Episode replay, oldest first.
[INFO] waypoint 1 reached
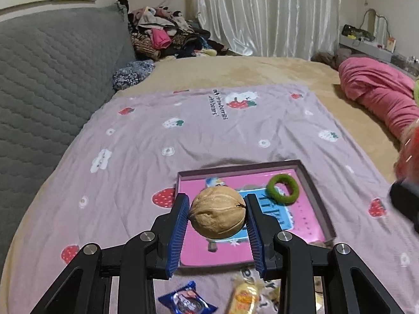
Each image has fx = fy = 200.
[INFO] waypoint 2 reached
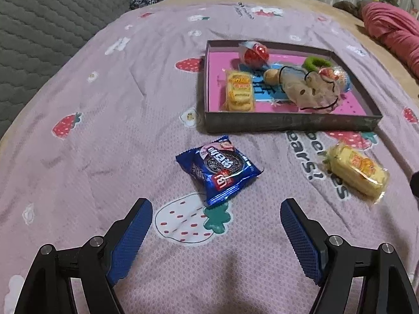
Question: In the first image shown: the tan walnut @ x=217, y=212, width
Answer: 0.033 m

